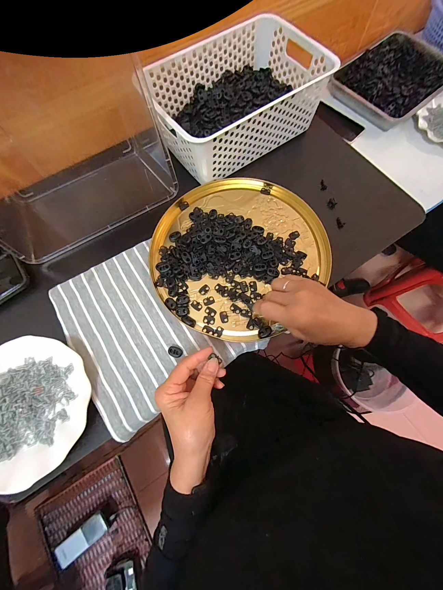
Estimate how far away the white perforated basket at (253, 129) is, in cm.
45.1
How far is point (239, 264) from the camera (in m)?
0.392
